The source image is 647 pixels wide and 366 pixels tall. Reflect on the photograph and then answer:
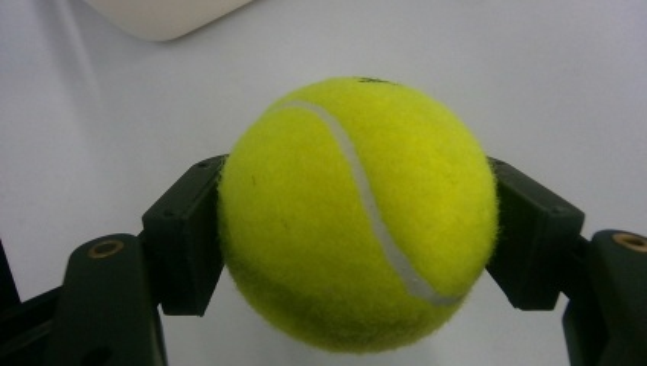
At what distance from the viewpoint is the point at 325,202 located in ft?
0.212

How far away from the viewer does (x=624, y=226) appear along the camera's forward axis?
0.188m

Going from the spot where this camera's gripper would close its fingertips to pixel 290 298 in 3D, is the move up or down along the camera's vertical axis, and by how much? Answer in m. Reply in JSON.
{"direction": "down", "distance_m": 0.017}

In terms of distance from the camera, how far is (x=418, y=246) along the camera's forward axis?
6.3 cm

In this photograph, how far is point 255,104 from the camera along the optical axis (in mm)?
211

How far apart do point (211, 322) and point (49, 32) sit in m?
0.226

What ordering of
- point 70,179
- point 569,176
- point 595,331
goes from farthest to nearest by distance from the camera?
point 70,179
point 569,176
point 595,331

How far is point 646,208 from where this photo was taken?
0.188 m

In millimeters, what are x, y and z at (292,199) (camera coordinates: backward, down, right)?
(-67, 3, -6)

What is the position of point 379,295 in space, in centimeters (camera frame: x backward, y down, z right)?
(-6.4, 2.2, 1.1)

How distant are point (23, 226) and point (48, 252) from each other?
0.081ft

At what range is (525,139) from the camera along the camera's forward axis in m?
0.197

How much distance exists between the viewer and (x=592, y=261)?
66 millimetres

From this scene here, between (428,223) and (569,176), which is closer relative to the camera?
(428,223)

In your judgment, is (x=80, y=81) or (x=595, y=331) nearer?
(x=595, y=331)

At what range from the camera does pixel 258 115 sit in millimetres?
210

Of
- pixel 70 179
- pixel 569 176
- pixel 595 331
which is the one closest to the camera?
pixel 595 331

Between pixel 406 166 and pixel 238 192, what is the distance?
0.037 m

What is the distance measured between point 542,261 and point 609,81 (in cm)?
18.9

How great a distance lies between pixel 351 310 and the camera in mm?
65

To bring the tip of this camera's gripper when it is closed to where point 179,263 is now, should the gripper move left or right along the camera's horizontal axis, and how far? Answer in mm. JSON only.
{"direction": "left", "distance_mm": 40}

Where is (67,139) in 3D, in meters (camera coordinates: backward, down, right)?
(-0.218, -0.029, -0.169)

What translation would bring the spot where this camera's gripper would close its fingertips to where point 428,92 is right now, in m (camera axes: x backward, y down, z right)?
(-0.091, -0.062, 0.056)

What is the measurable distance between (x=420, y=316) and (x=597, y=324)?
3.3 cm

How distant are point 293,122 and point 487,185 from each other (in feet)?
0.150

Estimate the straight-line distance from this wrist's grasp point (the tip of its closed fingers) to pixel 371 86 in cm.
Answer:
4.6

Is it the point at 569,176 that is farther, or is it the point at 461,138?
the point at 569,176
